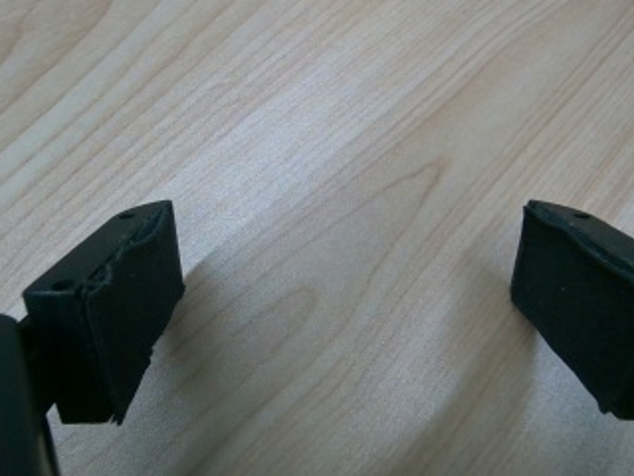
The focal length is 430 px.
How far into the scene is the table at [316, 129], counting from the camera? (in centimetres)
The camera is 12.2 cm from the table at [316, 129].

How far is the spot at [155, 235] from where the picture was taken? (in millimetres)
It's 82 mm away.

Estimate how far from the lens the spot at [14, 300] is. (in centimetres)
10.2 cm or so.

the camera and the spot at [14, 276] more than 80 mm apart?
yes

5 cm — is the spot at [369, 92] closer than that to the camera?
no

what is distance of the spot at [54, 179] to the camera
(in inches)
It's 4.5 in away.

